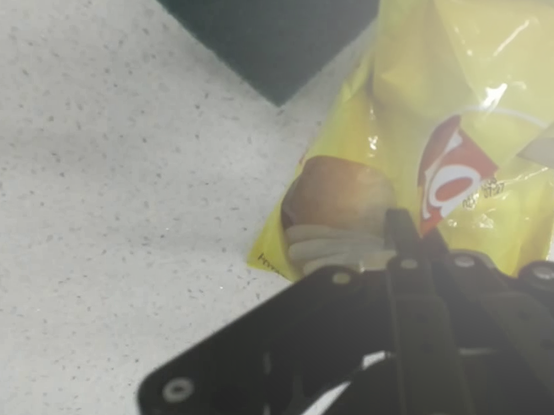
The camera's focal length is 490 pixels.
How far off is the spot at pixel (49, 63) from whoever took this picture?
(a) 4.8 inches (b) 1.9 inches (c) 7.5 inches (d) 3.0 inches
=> (c) 7.5 inches
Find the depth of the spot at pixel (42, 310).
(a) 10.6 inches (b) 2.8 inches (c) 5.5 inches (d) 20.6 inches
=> (a) 10.6 inches
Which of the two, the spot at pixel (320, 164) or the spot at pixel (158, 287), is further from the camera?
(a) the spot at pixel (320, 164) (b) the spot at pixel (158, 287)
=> (b) the spot at pixel (158, 287)
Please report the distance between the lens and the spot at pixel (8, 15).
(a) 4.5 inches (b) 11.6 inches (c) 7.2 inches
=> (c) 7.2 inches
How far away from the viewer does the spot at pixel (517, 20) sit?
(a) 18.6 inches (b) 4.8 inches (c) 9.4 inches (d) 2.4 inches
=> (b) 4.8 inches
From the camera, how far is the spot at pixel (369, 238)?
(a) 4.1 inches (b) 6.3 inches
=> (b) 6.3 inches
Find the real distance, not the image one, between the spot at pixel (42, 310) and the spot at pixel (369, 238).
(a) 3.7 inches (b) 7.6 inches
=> (b) 7.6 inches
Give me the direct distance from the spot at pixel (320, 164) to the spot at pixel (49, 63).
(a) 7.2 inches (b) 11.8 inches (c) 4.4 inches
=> (c) 4.4 inches
